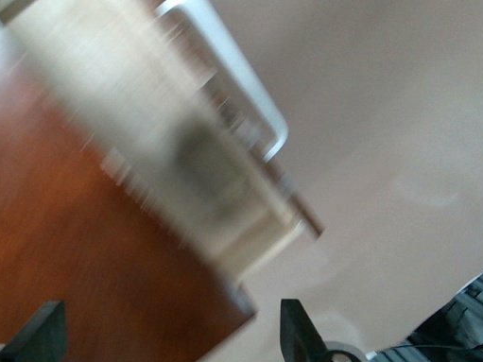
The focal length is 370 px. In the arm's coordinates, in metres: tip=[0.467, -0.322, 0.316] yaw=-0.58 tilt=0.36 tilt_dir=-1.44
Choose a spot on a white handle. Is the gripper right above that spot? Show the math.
White handle: pixel (187, 1)
Spot straight below the gripper: (143, 201)
Offset right in the picture ≈ 0.063 m
Offset up in the picture ≈ 0.144 m
Picture right, in the arm's axes = (cos(yaw), sin(yaw)) = (cos(-0.58), sin(-0.58)) = (0.836, -0.548)
Picture up, in the arm's axes = (-sin(yaw), cos(yaw)) = (0.548, 0.836)
Move = offset right × picture right + offset up × picture up = 0.063 × (0.836, -0.548) + 0.144 × (0.548, 0.836) = (0.132, 0.086) m
New position = tip + move = (0.467, -0.322) + (0.132, 0.086) = (0.599, -0.236) m
Distance to move = √(0.132² + 0.086²) = 0.158 m
Lined up (within 0.02 m)? 0.158 ≥ 0.02, so no
